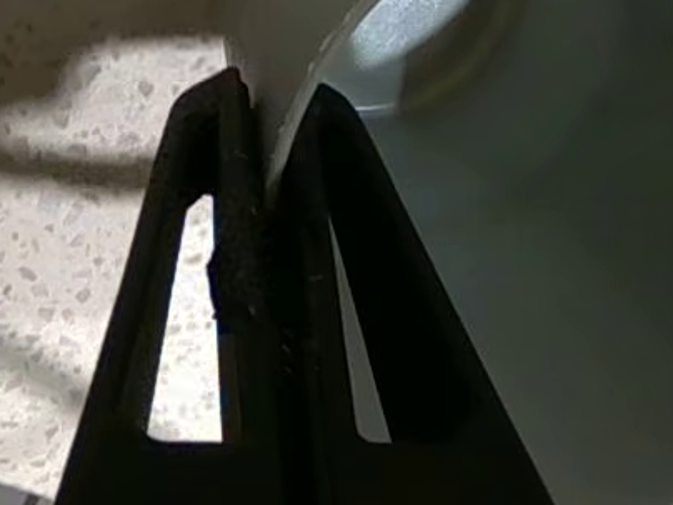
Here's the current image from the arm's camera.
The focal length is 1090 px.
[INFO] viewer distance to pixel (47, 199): 241 mm
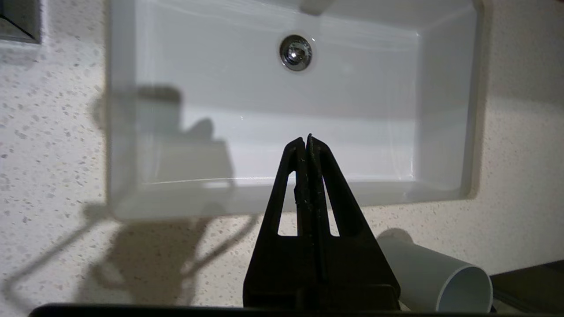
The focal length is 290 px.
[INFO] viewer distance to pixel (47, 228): 236 mm
